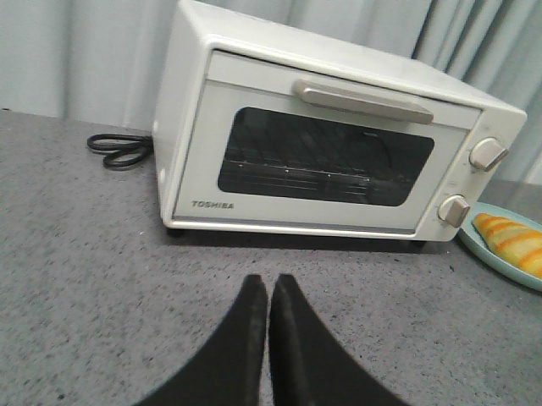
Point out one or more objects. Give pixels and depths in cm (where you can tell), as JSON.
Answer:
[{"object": "long handle", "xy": [363, 101], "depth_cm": 36.2}, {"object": "black power cord", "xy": [119, 151]}]

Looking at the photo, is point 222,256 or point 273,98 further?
point 222,256

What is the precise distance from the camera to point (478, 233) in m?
0.632

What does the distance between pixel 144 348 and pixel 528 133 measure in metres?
0.857

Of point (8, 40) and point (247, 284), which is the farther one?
point (8, 40)

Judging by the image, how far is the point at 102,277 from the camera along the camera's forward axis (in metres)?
0.350

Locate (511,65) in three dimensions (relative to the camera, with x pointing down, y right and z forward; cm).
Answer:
(-21.8, 43.2, 76.0)

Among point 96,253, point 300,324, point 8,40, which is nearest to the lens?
point 300,324

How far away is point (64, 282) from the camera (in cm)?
33.5

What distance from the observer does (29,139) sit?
505 mm

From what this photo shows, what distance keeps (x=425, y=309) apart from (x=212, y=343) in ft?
1.352

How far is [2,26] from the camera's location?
20.10 inches

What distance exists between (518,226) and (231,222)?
1.434 ft

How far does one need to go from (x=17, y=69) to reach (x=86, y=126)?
10.5 cm

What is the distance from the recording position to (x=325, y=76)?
0.362 m

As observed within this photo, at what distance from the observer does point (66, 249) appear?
14.48 inches

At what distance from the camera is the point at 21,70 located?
54.0 centimetres

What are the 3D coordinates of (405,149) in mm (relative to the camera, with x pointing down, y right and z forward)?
(-38, 139, 434)
